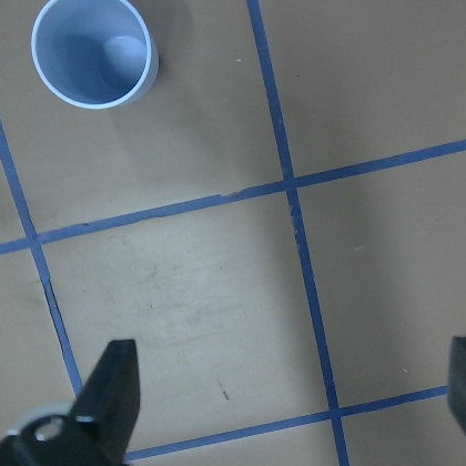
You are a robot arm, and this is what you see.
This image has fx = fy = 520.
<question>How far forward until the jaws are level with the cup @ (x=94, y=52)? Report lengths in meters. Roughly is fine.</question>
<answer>Something like 0.30 meters.</answer>
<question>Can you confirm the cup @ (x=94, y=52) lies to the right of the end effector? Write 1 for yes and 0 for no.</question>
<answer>0</answer>
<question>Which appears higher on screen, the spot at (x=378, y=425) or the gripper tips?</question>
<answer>The gripper tips are higher in the image.</answer>
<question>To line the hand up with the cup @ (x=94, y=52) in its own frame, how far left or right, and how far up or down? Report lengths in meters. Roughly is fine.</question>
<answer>It's 0.15 meters left and 0.12 meters up.</answer>
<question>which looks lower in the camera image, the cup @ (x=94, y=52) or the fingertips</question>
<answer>The fingertips are lower in the camera image.</answer>
